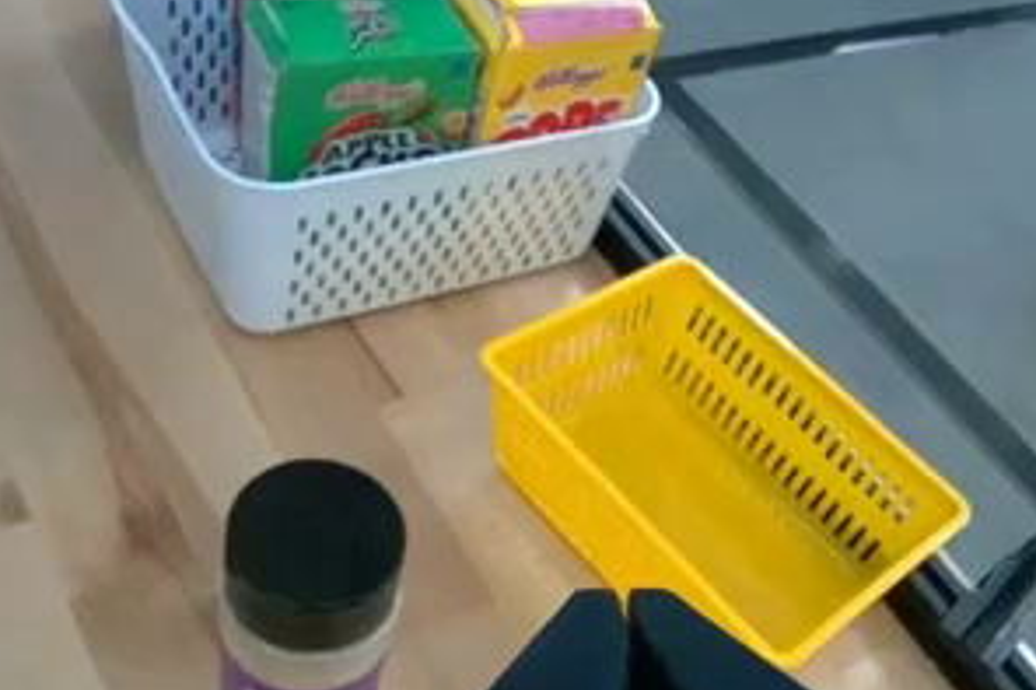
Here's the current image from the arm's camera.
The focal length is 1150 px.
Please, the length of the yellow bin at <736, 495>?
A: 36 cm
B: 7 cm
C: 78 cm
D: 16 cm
D

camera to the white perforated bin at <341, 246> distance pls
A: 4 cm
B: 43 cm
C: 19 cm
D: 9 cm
B

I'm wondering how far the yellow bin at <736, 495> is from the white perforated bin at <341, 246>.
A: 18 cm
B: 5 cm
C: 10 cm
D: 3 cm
A

